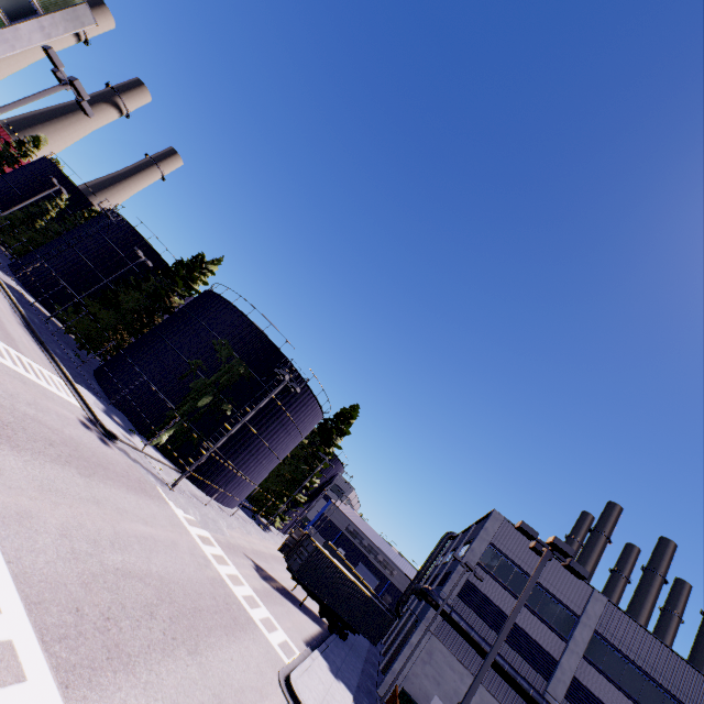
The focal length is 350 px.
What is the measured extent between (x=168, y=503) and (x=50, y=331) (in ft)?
66.8

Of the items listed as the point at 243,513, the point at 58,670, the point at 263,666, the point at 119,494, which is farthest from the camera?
the point at 243,513

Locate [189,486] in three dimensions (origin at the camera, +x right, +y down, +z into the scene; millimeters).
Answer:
(-12179, 10115, 26422)

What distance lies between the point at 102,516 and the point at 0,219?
173 ft

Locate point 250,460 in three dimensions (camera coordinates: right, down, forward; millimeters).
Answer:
(-8907, 9484, 30812)

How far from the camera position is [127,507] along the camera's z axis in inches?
593

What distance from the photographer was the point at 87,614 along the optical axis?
8531 mm

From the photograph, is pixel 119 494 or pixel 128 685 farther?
pixel 119 494

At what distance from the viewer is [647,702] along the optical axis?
22.5m

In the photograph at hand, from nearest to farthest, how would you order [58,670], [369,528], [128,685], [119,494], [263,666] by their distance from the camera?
[58,670], [128,685], [263,666], [119,494], [369,528]

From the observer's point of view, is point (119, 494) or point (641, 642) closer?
point (119, 494)

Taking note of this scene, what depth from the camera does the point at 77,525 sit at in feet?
36.4

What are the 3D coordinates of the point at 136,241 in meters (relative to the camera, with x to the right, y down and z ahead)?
(-24.34, -12.51, 39.84)

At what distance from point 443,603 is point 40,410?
26525 mm

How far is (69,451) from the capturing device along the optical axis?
14.8 meters

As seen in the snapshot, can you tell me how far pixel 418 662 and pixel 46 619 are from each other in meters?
25.6

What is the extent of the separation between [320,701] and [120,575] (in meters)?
10.5

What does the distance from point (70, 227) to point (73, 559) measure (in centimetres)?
5146

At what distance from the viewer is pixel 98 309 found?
110 ft

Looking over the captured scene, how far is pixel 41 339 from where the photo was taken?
24484 mm

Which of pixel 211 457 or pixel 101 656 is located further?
pixel 211 457

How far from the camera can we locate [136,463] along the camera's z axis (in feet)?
68.0

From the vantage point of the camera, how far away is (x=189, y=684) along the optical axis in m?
9.52
